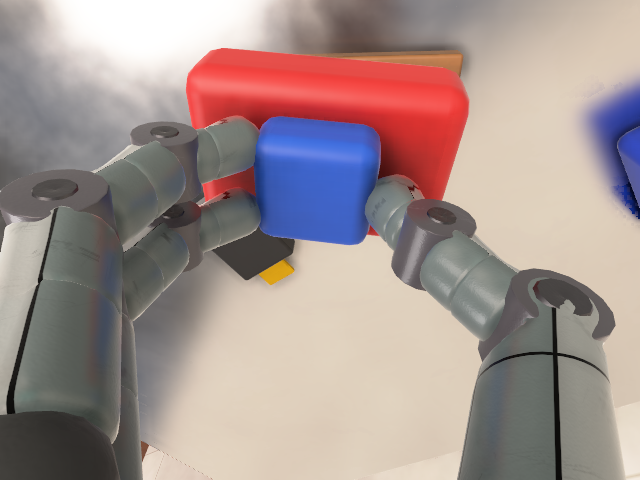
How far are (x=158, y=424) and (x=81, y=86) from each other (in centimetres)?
40.3

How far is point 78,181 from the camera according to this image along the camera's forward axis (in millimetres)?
76

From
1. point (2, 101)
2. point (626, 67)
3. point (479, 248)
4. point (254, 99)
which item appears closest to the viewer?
point (479, 248)

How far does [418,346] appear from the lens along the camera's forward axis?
37.7 centimetres

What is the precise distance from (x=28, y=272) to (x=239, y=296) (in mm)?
297

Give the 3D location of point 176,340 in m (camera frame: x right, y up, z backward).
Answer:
(-0.140, -0.098, -0.392)

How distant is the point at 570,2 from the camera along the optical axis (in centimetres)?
20.9

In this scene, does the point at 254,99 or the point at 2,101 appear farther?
the point at 2,101

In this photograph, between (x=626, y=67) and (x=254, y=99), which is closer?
(x=254, y=99)

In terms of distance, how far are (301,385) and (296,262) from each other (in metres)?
0.168

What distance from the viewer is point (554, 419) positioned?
0.058m

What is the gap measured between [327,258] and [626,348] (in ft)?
0.938

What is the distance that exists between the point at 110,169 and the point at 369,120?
74 mm

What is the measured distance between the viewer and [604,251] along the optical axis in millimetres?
301

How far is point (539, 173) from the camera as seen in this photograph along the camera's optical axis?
0.267 metres

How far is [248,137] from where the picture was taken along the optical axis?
11.3 cm

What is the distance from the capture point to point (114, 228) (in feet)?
0.258

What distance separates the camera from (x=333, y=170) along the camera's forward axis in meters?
0.114

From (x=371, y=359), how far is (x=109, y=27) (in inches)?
13.17

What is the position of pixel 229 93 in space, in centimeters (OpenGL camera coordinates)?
(-2.8, 4.5, -12.2)

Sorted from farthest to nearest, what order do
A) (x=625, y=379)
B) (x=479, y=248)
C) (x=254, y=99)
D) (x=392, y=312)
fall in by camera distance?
(x=625, y=379) → (x=392, y=312) → (x=254, y=99) → (x=479, y=248)

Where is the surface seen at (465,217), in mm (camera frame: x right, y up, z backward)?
(38, 6, -105)

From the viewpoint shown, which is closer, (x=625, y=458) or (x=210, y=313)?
(x=210, y=313)
